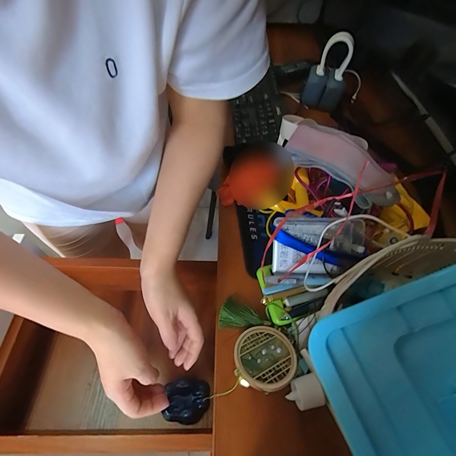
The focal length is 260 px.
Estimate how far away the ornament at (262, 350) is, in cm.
36.2
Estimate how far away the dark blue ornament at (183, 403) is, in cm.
45.8
